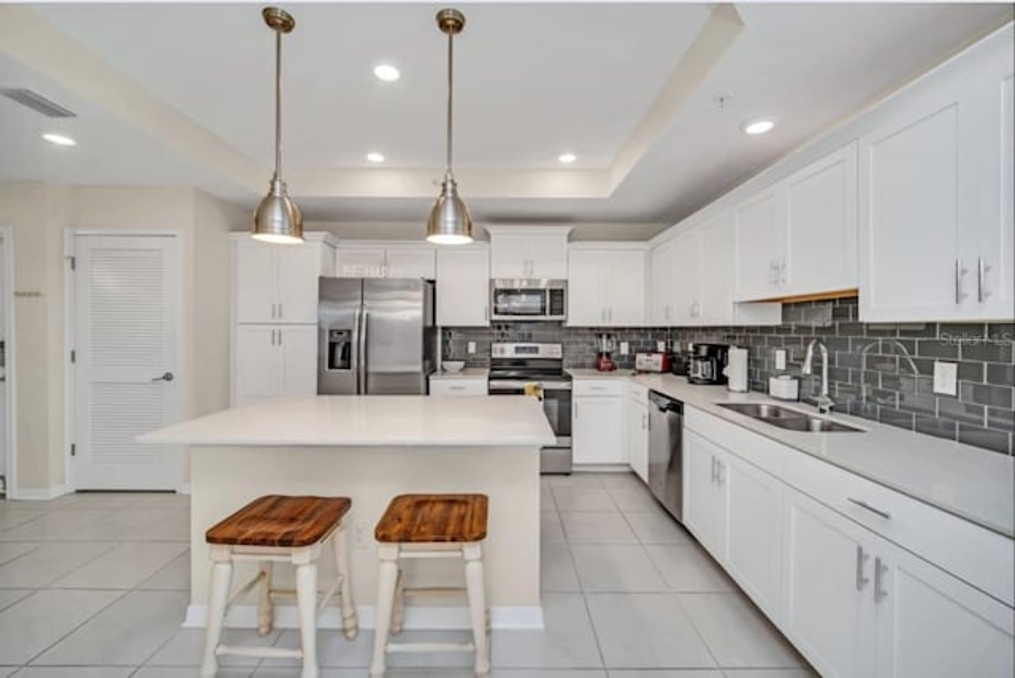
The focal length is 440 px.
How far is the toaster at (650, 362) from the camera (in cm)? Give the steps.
Opposite edges: (634, 362), (670, 362)
True span ≈ 35.1 cm
Span in pixels = 670 - 634 = 36 px
Distance from the camera = focal length * true span / span in pixels = 440 * 35.1 / 36 = 429.0 cm
